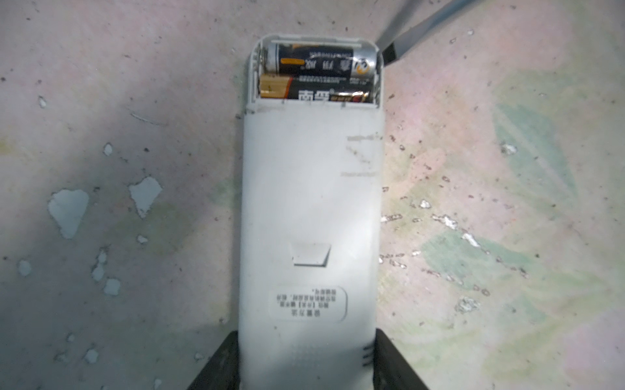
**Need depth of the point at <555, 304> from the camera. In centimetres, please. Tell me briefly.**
Looks like 9.8 cm.

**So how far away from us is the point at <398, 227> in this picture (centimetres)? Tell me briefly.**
About 9.8 cm.

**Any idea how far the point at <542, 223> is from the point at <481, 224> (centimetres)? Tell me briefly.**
About 2.7 cm, straight-line.

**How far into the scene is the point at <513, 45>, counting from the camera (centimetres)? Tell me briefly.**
9.7 cm, roughly.

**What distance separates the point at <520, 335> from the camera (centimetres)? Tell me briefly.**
Roughly 9.8 cm.

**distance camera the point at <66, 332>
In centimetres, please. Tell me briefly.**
Roughly 9.9 cm from the viewpoint.

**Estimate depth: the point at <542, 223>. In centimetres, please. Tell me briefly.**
Looks like 9.7 cm.

